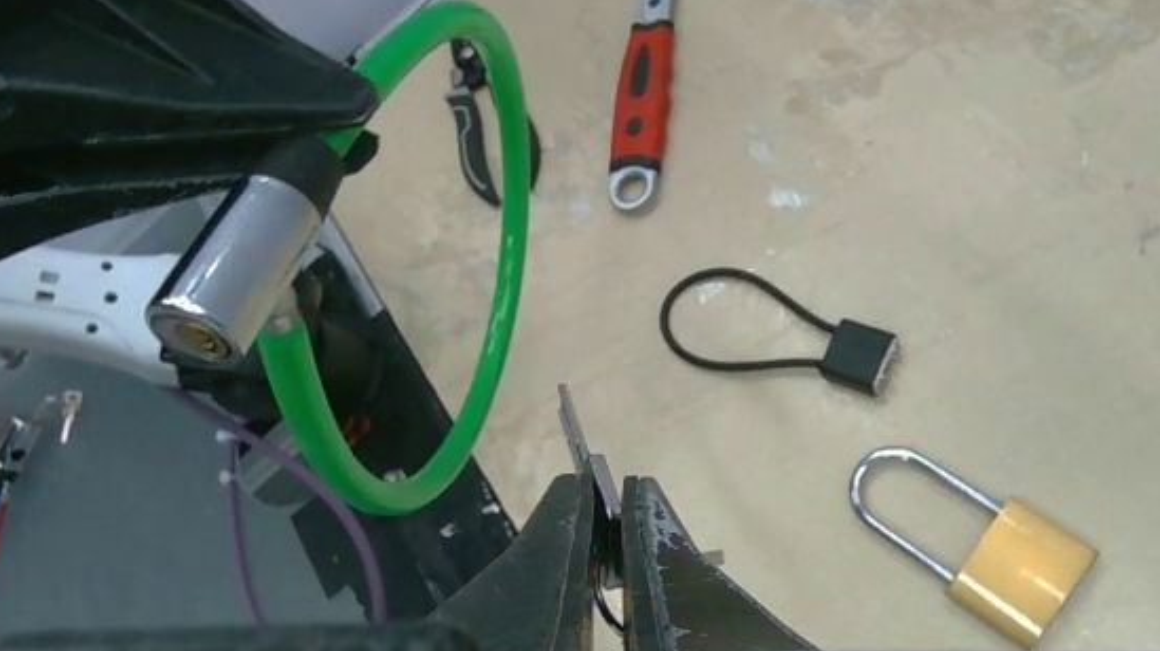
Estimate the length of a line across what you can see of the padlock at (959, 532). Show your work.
True size: about 11.5 cm
Opposite edges: (858, 465), (1063, 602)
Size in the image = sqrt((1063 - 858)^2 + (602 - 465)^2) = 247 px
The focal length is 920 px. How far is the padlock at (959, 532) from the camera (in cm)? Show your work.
Distance = focal length * true size / size in the image = 920 * 11.5 / 247 = 42.8 cm
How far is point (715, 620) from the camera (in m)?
0.085
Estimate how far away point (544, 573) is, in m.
0.096
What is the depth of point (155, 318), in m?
0.186
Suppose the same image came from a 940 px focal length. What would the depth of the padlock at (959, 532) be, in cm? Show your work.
Distance = focal length * true size / size in the image = 940 * 11.5 / 247 = 43.8 cm
